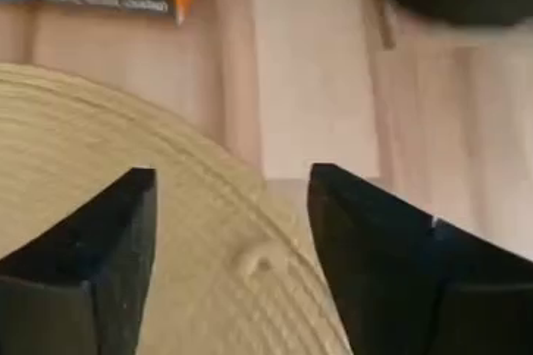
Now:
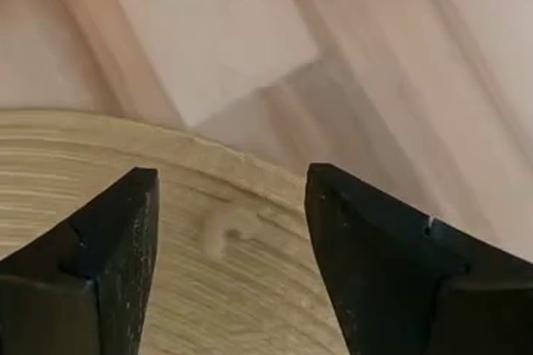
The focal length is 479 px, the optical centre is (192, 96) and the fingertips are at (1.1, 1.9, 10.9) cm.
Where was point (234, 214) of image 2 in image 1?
[272, 251]
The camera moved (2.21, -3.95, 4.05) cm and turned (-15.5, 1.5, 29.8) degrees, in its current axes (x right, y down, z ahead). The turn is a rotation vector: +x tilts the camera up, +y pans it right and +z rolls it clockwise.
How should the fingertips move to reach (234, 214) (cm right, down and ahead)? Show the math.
In image 1: (272, 251)
Lens distortion: small
Corrected for the turn = (272, 251) rotated by (15.5, -1.5, -29.8) degrees = (288, 68)
Shift in y = 68 - 214 = -146 px
Pixels from centre = 68 - 96 = -28 px
Depth = (focal length × move down - pixels from centre × move ahead) / shift = (479 × (-3.95) - (-28) × 4.05) / (-146) = (-1892.05 - (-113.4)) / (-146) = -1778.65 / (-146) = 12.2 cm
Right of the camera = (x - centre x) × depth / focal length = (234 - 192) × 12.2 / 479 = 1.1 cm
Down from the camera = (y - centre y) × depth / focal length = (214 - 96) × 12.2 / 479 = 3.0 cm
From the fingertips = (right, down, depth) - fingertips = (1.1, 3.0, 12.2) - (1.1, 1.9, 10.9) = (0.0, 1.1, 1.3) cm
Would the fingertips close on that exact spot? maybe
